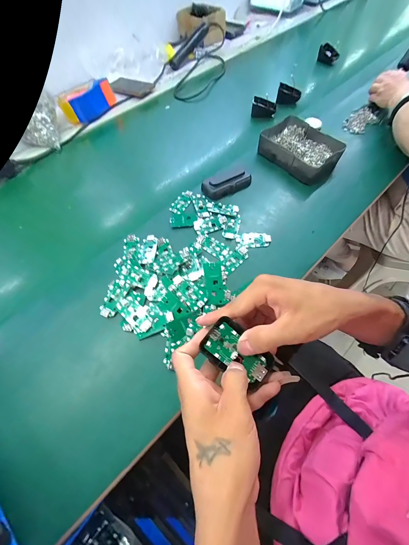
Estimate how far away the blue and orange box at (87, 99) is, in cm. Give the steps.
Endpoints: (63, 114), (112, 90)
True span: about 15.8 cm
Span in the image = sqrt((112 - 63)^2 + (114 - 90)^2) = 55 px
Focal length: about 230 px
Distance from the camera = focal length * true span / span in the image = 230 * 15.8 / 55 = 66.1 cm
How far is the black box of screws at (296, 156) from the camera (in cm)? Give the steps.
Endpoints: (263, 130), (332, 171)
True span: about 18.5 cm
Span in the image = sqrt((332 - 263)^2 + (171 - 130)^2) = 80 px
Distance from the camera = focal length * true span / span in the image = 230 * 18.5 / 80 = 53.2 cm
